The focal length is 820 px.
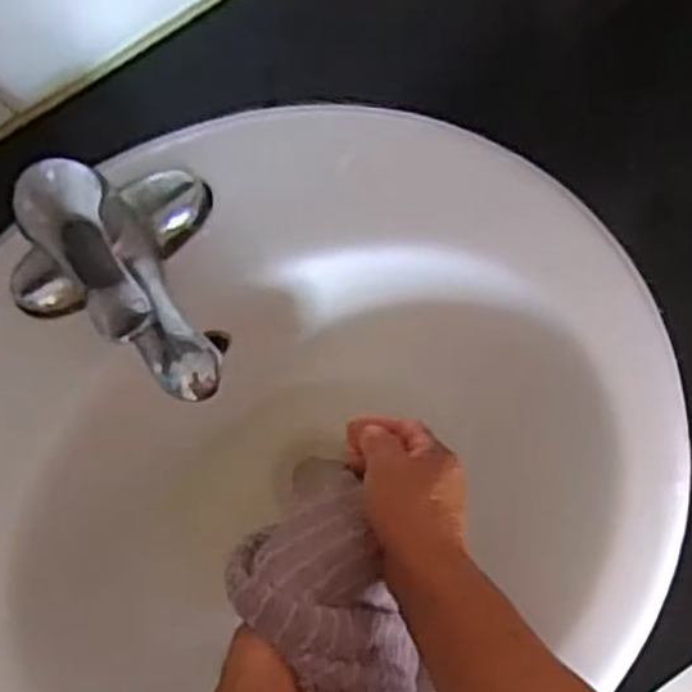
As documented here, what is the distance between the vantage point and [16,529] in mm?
546

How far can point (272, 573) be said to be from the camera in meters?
0.412

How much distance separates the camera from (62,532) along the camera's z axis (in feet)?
1.789

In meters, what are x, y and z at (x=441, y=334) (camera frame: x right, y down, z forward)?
(0.066, -0.005, 0.572)

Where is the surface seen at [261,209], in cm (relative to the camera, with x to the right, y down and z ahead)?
(-4.5, -7.7, 56.4)

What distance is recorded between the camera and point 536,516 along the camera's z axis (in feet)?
1.792

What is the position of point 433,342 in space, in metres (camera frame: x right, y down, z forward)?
(0.061, 0.000, 0.576)

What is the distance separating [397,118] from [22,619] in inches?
14.94

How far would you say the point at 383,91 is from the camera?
0.667m

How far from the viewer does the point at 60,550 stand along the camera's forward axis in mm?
543

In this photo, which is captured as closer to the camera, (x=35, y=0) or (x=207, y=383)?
(x=207, y=383)

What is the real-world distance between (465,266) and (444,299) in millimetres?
27

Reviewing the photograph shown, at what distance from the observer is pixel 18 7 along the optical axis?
1.799ft

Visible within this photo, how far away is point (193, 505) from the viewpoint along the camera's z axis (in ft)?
1.843

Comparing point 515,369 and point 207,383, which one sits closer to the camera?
point 207,383

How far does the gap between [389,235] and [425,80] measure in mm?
173

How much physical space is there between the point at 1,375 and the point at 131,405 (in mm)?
72

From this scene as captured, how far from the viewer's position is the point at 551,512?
1.759 ft

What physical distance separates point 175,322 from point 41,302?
0.342 ft

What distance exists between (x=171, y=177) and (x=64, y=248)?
0.327 feet
